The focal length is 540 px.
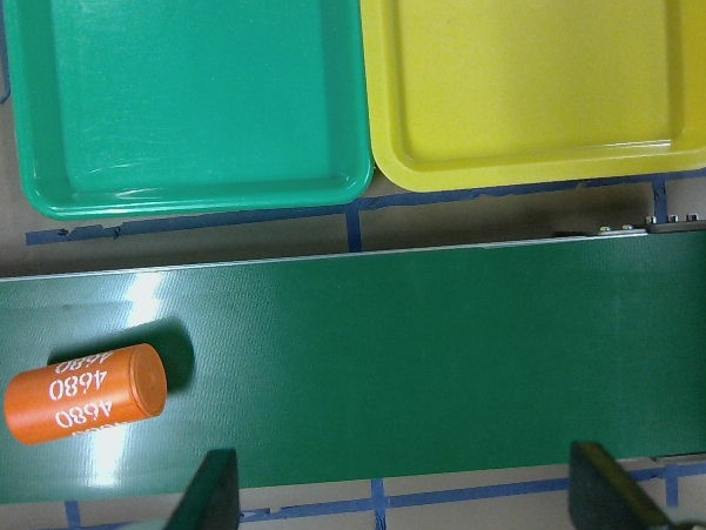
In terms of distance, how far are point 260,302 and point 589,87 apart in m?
0.288

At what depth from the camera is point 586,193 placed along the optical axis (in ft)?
1.353

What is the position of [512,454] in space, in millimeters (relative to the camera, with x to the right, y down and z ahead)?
(106, 126, 360)

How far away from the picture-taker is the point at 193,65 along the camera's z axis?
15.83 inches

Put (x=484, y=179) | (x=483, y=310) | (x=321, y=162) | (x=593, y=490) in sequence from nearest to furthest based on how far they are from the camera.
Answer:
(x=593, y=490) < (x=483, y=310) < (x=484, y=179) < (x=321, y=162)

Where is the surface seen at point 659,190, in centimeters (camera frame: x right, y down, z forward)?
(23.6, -5.7, 41.2)

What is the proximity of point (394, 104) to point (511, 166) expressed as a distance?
9.5 cm

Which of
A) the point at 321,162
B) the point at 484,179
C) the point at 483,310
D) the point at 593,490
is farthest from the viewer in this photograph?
the point at 321,162

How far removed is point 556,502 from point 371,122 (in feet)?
1.103

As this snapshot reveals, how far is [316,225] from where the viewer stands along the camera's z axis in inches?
16.38

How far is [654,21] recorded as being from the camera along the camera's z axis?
394 mm

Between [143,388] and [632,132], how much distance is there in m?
0.389

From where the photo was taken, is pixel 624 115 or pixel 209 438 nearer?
pixel 209 438

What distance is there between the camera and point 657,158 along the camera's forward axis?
38.0cm

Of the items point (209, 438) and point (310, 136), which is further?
point (310, 136)

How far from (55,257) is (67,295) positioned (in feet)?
0.267

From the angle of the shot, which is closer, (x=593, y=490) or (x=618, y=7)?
(x=593, y=490)

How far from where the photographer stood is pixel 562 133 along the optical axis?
0.405 meters

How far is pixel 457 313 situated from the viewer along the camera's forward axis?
0.352 meters

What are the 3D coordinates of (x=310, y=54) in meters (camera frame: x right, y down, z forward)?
(-0.031, -0.156, 0.400)

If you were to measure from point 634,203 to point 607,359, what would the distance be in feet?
0.439

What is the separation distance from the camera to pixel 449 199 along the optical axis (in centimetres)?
41.3

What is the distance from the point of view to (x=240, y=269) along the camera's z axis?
0.351m
